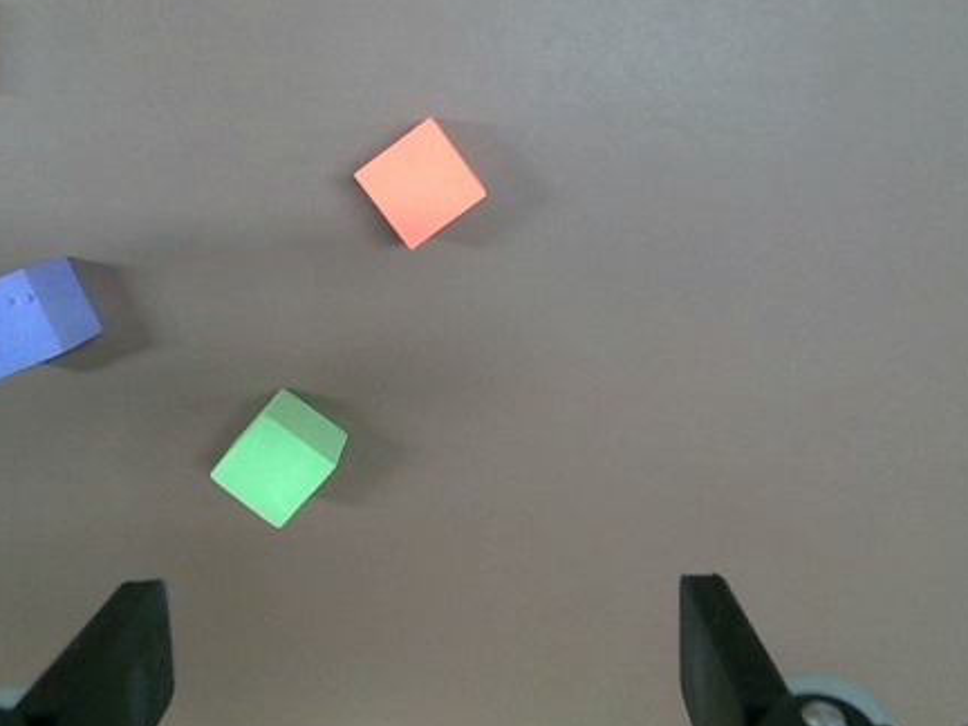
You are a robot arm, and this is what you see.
[INFO] end effector approach offset of the orange block at (x=422, y=184) (millimeters): 384
[INFO] gripper-frame in-plane fingertip move to the orange block at (x=422, y=184) (millimeters): left: 24, up: 70
[INFO] gripper advance needed to reach the green block at (x=283, y=458) (millimeters): 395
[INFO] required lateral move for the green block at (x=283, y=458): left
